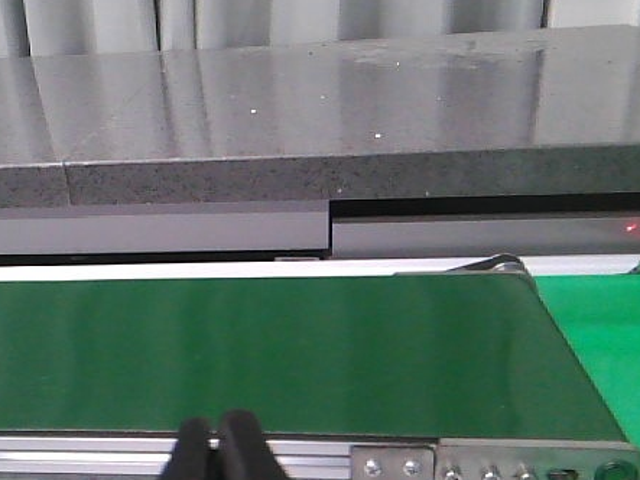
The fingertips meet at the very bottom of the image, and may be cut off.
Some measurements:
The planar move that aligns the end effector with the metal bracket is 7 cm to the right and 11 cm down.
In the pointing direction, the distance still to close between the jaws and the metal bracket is 14 cm.
